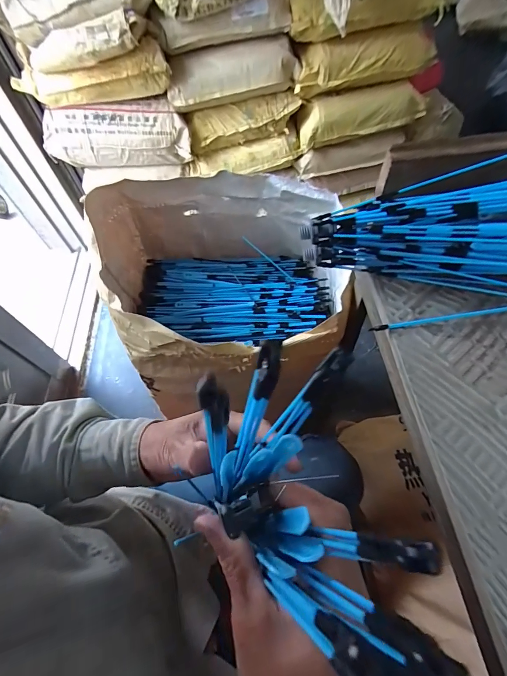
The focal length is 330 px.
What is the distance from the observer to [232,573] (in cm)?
17.1

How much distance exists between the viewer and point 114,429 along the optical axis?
0.286 metres

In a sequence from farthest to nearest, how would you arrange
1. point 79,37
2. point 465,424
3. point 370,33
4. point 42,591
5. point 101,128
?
point 101,128 → point 370,33 → point 79,37 → point 465,424 → point 42,591

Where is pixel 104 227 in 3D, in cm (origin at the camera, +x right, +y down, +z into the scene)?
(-24.7, -18.4, 55.0)

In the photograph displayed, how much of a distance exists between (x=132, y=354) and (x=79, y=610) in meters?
0.381

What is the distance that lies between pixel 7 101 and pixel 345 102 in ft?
3.443

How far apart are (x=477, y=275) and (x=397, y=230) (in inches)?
4.02

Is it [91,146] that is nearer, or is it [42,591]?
[42,591]

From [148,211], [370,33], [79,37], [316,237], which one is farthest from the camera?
[370,33]

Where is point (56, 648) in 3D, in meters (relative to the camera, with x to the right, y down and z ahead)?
(-0.097, 0.153, 0.164)

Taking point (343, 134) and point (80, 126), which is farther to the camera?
point (343, 134)

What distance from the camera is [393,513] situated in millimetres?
731

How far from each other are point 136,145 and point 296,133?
55.5 centimetres

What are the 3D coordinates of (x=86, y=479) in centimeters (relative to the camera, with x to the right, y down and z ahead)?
(-14.6, 12.3, 28.8)

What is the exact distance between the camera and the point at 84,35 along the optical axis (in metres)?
0.859

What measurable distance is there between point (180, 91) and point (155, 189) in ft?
2.191

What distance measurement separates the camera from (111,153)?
1130 millimetres

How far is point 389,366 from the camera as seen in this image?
358mm

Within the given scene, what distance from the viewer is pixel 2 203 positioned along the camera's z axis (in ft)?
5.211

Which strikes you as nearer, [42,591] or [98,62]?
[42,591]

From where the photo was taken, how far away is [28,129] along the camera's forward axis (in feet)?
3.420

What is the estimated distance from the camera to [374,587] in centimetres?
73.0

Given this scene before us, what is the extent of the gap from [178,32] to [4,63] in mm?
483
